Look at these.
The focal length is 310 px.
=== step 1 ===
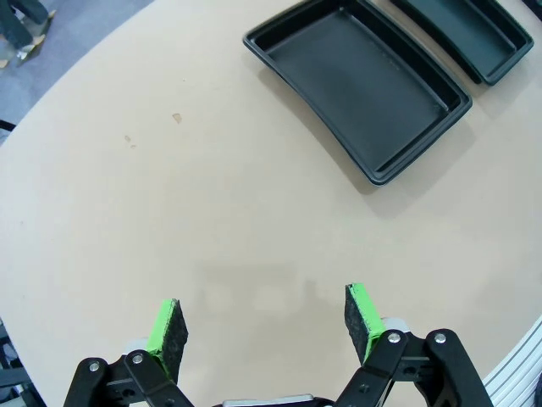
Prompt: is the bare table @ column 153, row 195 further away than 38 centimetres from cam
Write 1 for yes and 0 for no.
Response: 0

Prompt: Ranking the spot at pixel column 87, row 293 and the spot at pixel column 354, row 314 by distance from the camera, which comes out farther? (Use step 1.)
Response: the spot at pixel column 87, row 293

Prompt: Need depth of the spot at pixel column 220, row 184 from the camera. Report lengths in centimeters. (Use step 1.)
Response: 27.7 centimetres

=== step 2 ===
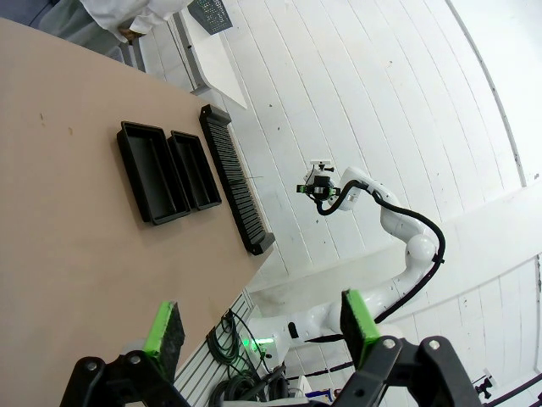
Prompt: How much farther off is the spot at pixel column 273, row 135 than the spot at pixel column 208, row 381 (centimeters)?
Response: 139.4 centimetres

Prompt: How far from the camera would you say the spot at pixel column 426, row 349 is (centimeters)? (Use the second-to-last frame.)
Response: 8.9 centimetres

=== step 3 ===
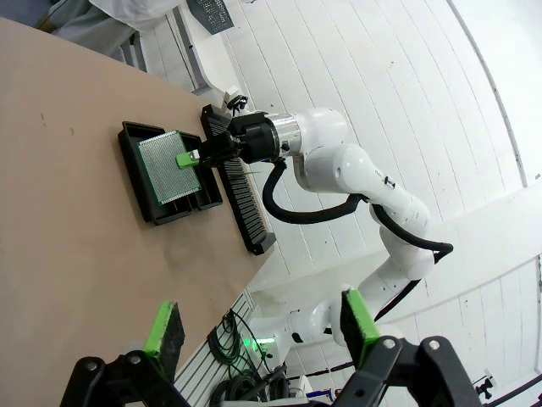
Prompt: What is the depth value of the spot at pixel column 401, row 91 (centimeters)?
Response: 183.1 centimetres

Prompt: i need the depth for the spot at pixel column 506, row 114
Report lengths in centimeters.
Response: 160.4 centimetres

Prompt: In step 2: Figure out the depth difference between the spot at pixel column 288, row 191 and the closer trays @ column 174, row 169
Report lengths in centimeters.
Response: 150.5 centimetres

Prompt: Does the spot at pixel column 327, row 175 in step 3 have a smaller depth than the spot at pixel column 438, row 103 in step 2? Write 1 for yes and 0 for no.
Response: 1

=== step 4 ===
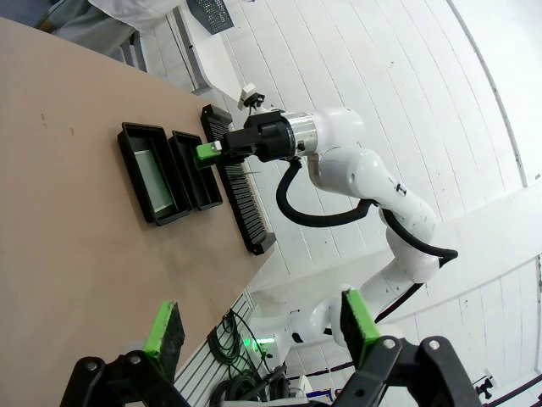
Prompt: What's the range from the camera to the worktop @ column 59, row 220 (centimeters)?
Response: 32.1 centimetres

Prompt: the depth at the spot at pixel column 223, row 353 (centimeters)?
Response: 79.8 centimetres

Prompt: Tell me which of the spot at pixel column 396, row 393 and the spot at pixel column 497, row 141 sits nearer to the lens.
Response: the spot at pixel column 497, row 141

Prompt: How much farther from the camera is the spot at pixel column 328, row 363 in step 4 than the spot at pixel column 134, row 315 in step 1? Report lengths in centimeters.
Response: 188.3 centimetres

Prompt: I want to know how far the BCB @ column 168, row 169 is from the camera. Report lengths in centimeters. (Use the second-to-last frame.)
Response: 50.2 centimetres

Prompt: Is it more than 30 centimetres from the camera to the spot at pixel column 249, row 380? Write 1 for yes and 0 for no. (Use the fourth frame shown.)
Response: 1

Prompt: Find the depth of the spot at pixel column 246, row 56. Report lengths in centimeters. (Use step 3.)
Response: 209.6 centimetres

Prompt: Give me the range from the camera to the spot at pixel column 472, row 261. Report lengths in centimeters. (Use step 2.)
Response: 174.0 centimetres

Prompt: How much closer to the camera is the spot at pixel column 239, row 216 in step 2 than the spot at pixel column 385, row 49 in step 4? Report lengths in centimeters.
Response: 92.7 centimetres

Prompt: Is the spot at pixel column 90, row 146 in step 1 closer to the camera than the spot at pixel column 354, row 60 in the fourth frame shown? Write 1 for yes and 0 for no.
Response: 1

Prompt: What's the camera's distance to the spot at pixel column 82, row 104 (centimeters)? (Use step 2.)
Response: 41.5 centimetres

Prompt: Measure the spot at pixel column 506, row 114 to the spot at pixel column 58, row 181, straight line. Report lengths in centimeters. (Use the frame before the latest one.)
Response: 237.1 centimetres

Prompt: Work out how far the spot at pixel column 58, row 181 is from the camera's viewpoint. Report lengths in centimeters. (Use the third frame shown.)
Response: 33.6 centimetres

